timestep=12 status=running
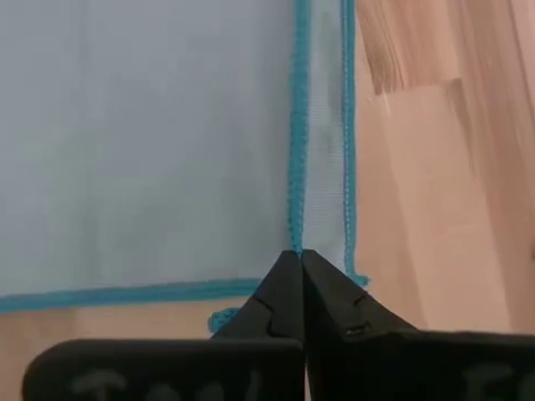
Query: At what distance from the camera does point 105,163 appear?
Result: Approximately 13.4cm.
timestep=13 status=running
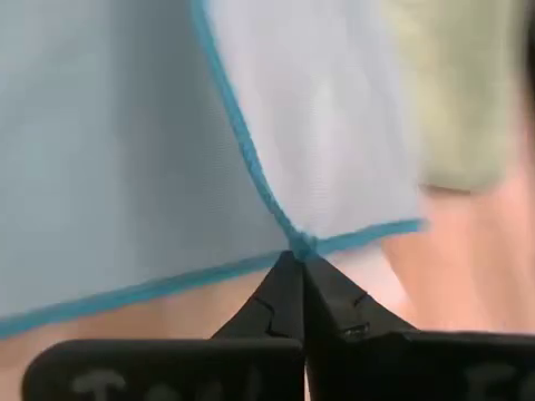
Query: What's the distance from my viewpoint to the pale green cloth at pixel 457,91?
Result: Its depth is about 21.9cm.
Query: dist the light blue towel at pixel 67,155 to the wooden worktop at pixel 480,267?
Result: About 24.7cm.
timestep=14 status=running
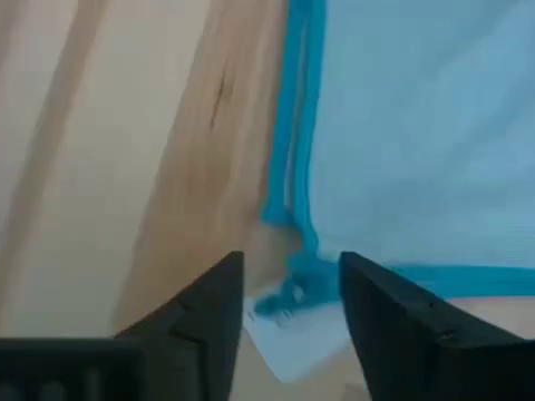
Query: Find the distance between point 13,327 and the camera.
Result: Point 13,327 sits about 11.7cm away.
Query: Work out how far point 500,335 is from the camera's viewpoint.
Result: It's roughly 6.1cm from the lens.
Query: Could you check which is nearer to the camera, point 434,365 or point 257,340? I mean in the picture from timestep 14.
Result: Point 434,365 is closer to the camera.
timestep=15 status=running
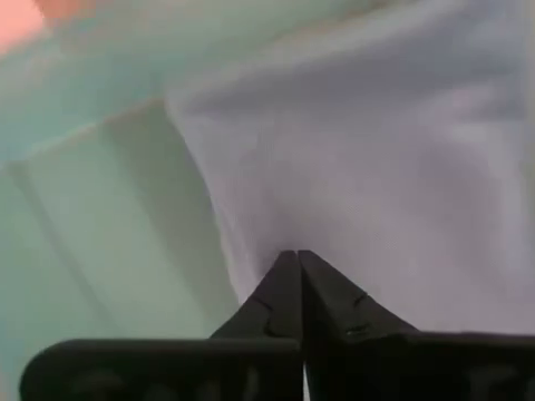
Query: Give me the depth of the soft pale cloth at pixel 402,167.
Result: Close to 12.0cm.
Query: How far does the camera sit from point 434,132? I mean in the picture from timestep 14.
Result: Maybe 14.6cm.
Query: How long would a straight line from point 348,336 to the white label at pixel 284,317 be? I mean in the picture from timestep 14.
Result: Roughly 2.6cm.
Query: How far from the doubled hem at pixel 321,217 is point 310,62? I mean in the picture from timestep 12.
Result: 6.4cm
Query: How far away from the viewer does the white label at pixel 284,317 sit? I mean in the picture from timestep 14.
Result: Roughly 13.3cm from the viewpoint.
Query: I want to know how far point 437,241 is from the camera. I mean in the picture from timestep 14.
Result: Its depth is about 14.5cm.
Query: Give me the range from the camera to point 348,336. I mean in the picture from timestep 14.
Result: It's roughly 13.7cm from the lens.
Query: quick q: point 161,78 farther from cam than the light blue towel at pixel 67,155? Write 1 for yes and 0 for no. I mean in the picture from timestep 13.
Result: 1
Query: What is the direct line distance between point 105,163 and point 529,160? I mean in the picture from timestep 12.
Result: 19.0cm
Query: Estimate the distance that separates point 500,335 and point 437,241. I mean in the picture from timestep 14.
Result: Roughly 8.9cm.
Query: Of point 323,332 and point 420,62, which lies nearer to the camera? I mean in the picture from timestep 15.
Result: That's point 323,332.
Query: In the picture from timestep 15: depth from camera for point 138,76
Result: I'd say 12.0cm.
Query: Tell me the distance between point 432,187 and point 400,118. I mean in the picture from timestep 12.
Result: Roughly 3.4cm.
